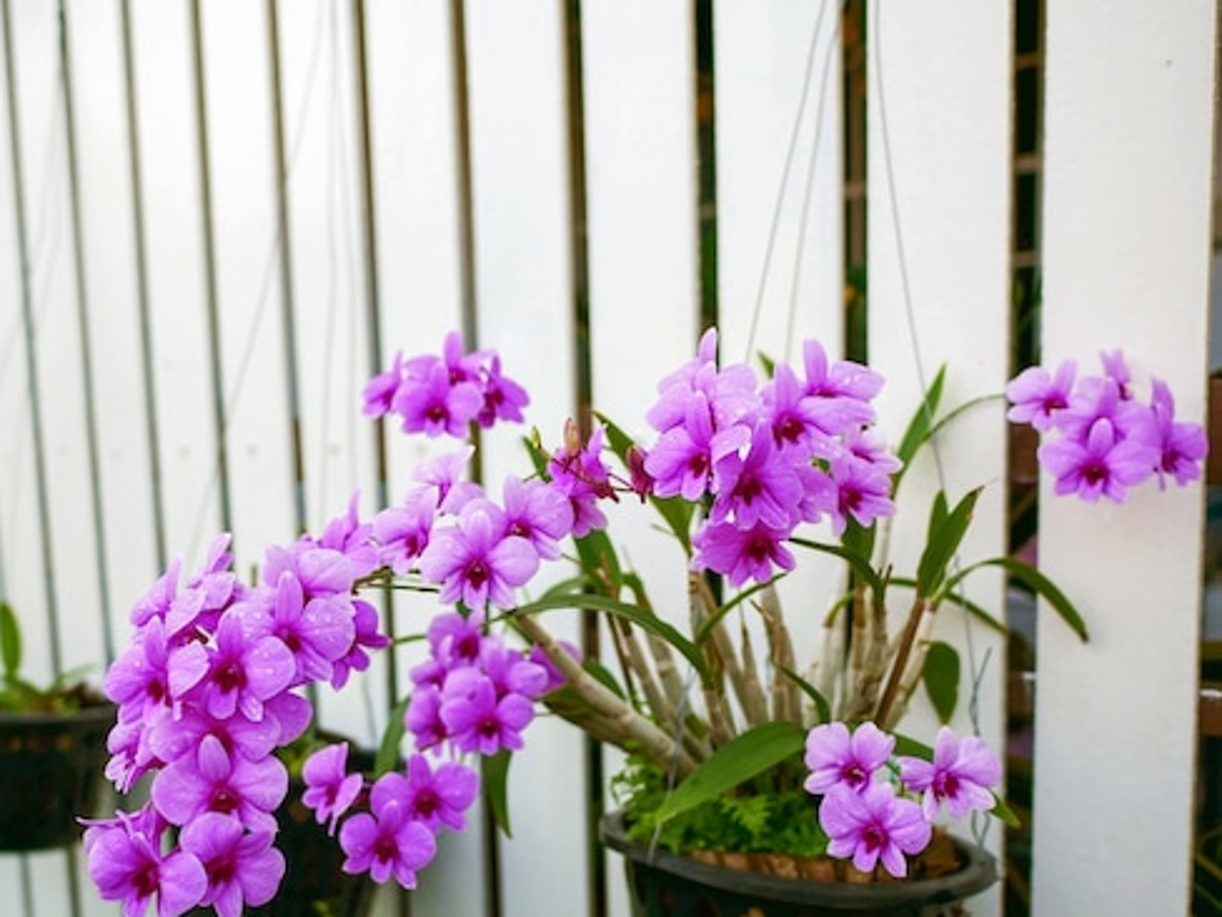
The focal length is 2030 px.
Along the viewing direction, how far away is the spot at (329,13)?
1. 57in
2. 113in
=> 1.
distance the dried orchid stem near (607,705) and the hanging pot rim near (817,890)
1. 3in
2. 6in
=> 2.
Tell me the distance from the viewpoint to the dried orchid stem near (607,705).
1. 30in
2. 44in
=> 2.
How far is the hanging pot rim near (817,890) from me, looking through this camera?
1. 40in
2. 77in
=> 1.
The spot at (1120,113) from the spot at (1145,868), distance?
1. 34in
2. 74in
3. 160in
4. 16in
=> 4.
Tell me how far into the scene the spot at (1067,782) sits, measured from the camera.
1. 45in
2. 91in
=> 1.
